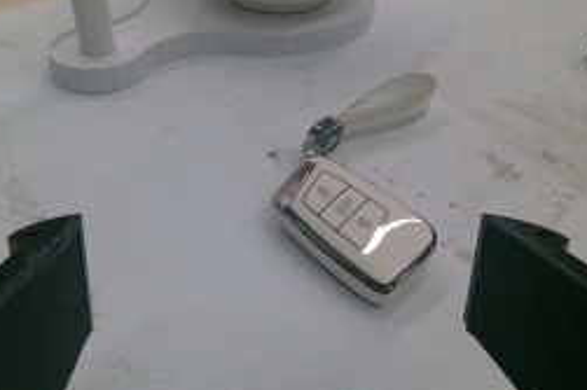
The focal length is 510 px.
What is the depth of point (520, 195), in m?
0.244
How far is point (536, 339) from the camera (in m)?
0.086
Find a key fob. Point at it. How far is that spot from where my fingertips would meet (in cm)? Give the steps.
Where the fingertips would meet: pixel (277, 271), depth: about 11.4 cm
Key fob: pixel (363, 232), depth: about 20.0 cm
Ahead = object depth - fingertip depth = 20.0 - 11.4 = 8.6 cm
Right of the fingertips: about 4.1 cm
Down from the fingertips: about -1.0 cm
Total distance = sqrt(ahead^2 + right^2 + down^2) = sqrt(8.6^2 + 4.1^2 + (-1.0)^2) = 9.6 cm
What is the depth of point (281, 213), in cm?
21.3
